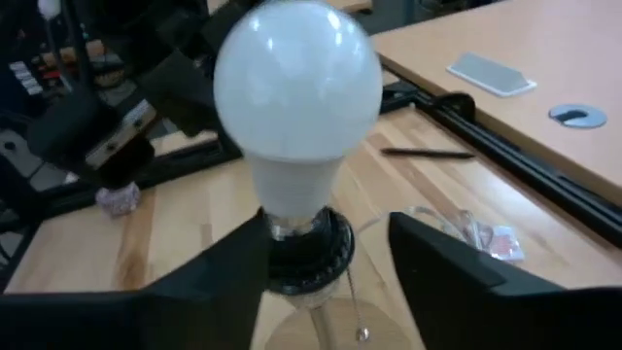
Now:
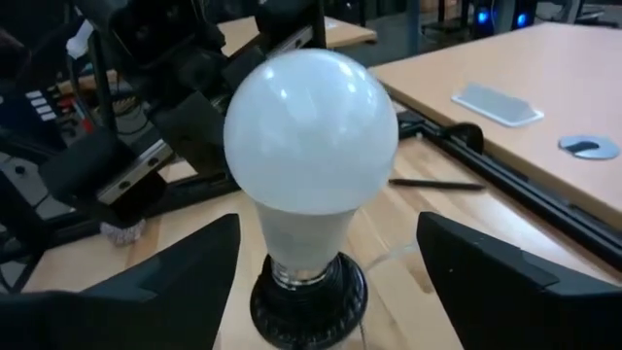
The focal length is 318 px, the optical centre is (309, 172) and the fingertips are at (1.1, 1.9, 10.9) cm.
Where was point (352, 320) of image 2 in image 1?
[339, 266]
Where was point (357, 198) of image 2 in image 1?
[341, 146]
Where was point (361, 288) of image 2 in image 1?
[348, 239]
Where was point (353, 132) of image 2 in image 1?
[339, 83]
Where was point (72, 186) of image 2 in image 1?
[58, 146]
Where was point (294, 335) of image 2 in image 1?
[286, 279]
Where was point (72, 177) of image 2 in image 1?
[56, 136]
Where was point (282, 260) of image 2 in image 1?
[274, 210]
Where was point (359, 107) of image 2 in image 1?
[345, 58]
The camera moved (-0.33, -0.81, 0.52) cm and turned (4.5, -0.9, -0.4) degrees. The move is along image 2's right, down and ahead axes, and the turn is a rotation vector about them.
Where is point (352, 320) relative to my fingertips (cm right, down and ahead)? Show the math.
In image 1: (339, 266)
Lens distortion: small
Without the rotation = (339, 266) rotated by (-4.5, 0.9, 0.4) degrees = (344, 294)
Parallax in y = 294 - 320 = -26 px
Pixels from centre = 294 - 172 = 122 px
Depth = (focal length * move down - pixels from centre * move ahead) / parallax = (318 * (-0.81) - 122 * 0.52) / (-26) = (-257.58 - 63.44) / (-26) = -321.02 / (-26) = 12.3 cm
Right of the camera = (x - centre x) * depth / focal length = (352 - 309) * 12.3 / 318 = 1.7 cm
Down from the camera = (y - centre y) * depth / focal length = (320 - 172) * 12.3 / 318 = 5.7 cm
Offset = (right, down, depth) - fingertips = (1.7, 5.7, 12.3) - (1.1, 1.9, 10.9) = (0.6, 3.8, 1.4) cm
Between the fingers? no
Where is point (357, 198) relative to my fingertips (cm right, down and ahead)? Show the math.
In image 1: (341, 146)
Lens distortion: small
Without the rotation = (341, 146) rotated by (-4.5, 0.9, 0.4) degrees = (346, 171)
Parallax in y = 171 - 198 = -27 px
Pixels from centre = 171 - 172 = -1 px
Depth = (focal length * move down - pixels from centre * move ahead) / parallax = (318 * (-0.81) - (-1) * 0.52) / (-27) = (-257.58 - (-0.52)) / (-27) = -257.06 / (-27) = 9.5 cm
Right of the camera = (x - centre x) * depth / focal length = (357 - 309) * 9.5 / 318 = 1.4 cm
Down from the camera = (y - centre y) * depth / focal length = (198 - 172) * 9.5 / 318 = 0.8 cm
Offset = (right, down, depth) - fingertips = (1.4, 0.8, 9.5) - (1.1, 1.9, 10.9) = (0.3, -1.1, -1.4) cm
Between the fingers? maybe
